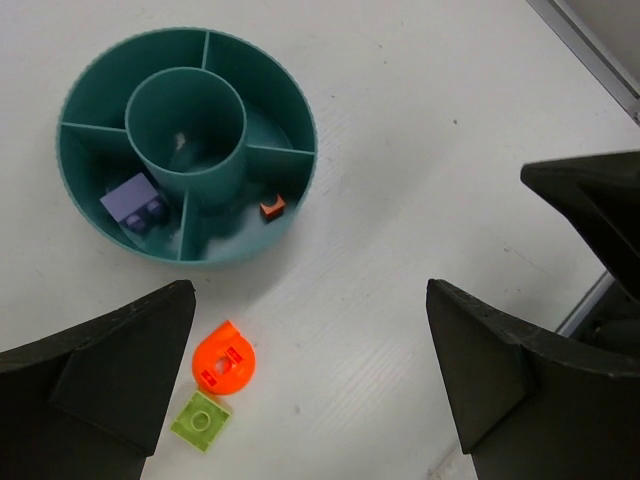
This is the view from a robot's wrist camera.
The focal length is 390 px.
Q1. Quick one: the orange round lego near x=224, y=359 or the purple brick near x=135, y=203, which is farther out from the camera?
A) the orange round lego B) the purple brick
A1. A)

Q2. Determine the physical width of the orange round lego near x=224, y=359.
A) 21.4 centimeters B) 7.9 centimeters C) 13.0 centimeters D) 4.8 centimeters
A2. D)

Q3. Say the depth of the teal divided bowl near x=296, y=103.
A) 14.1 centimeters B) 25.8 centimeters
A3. B)

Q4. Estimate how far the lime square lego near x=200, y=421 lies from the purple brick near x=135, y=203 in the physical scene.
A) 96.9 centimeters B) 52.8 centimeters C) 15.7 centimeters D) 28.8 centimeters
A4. C)

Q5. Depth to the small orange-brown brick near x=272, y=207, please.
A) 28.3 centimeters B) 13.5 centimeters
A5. A)

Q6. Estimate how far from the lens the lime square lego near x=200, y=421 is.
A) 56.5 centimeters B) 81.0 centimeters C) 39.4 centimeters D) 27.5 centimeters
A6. D)

